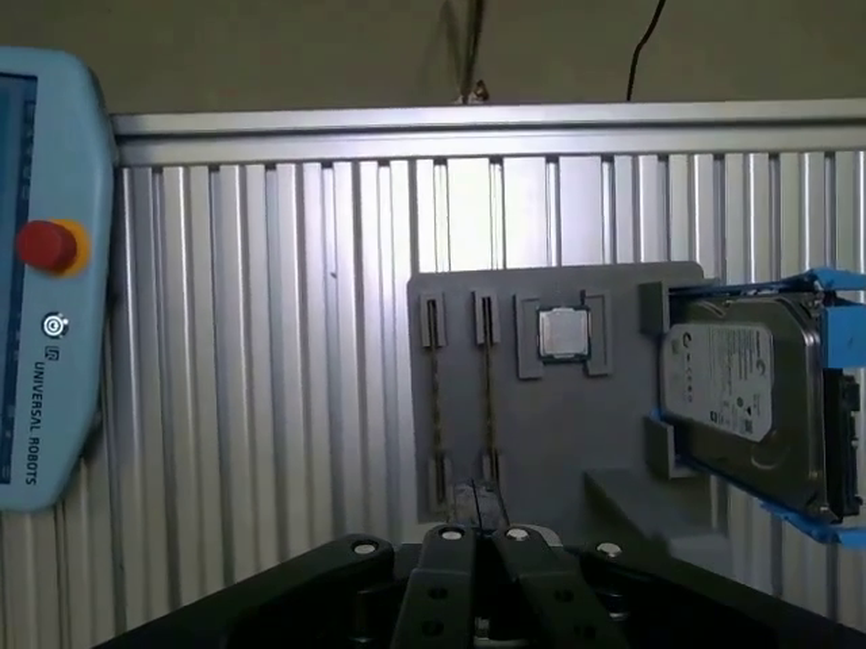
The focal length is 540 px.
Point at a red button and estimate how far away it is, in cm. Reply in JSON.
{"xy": [46, 246], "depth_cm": 31.2}
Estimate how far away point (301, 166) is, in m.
0.373
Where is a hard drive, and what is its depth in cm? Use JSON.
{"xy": [755, 406], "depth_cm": 26.4}
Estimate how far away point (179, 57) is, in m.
1.042
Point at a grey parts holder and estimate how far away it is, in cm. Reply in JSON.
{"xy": [536, 386], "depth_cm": 36.9}
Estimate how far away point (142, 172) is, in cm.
37.0
